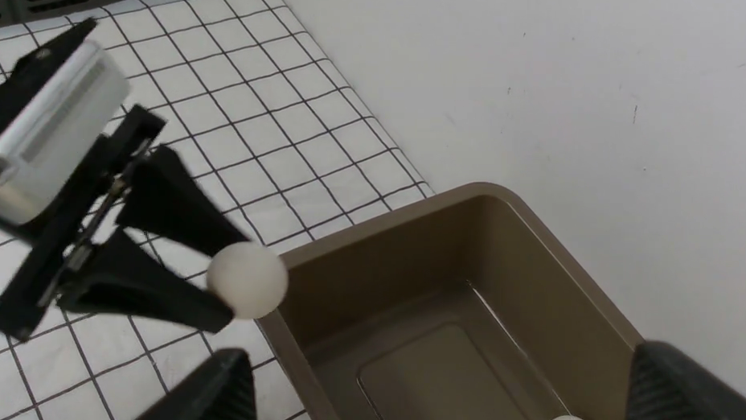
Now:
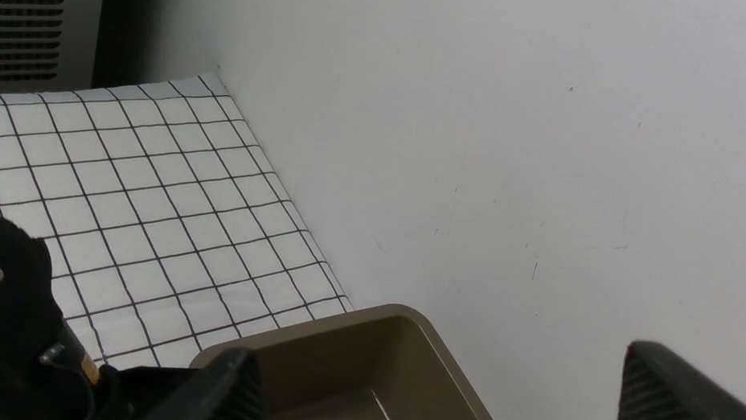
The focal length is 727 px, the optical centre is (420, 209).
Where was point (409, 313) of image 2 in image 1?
[494, 190]
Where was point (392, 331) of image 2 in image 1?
[478, 212]
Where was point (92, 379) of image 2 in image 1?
moved
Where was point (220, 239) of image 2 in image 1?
[278, 140]
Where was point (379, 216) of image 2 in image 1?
[444, 84]
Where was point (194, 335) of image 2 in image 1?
[265, 246]
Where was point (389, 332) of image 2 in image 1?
[475, 214]
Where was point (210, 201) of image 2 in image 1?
[261, 101]
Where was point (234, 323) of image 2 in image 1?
[306, 228]
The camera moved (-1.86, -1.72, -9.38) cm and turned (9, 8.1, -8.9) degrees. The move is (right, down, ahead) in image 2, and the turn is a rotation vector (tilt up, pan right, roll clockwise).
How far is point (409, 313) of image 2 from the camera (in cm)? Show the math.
In image 1: (494, 190)
Lens distortion: small
Corrected for the turn = (494, 190) rotated by (-9, -8.1, 8.9) degrees = (384, 308)
Parallax in x = 384 - 409 = -25 px
Pixels from centre = 384 - 420 = -36 px
Depth = (focal length * move right - pixels from centre * move ahead) / parallax = (727 * (-1.86) - (-36) * (-9.38)) / (-25) = (-1352.22 - 337.68) / (-25) = -1689.9 / (-25) = 67.6 cm
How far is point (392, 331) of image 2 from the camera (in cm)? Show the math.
In image 1: (478, 212)
Lens distortion: small
Corrected for the turn = (478, 212) rotated by (-9, -8.1, 8.9) degrees = (365, 328)
Parallax in x = 365 - 392 = -27 px
Pixels from centre = 365 - 420 = -55 px
Depth = (focal length * move right - pixels from centre * move ahead) / parallax = (727 * (-1.86) - (-55) * (-9.38)) / (-27) = (-1352.22 - 515.9) / (-27) = -1868.12 / (-27) = 69.2 cm
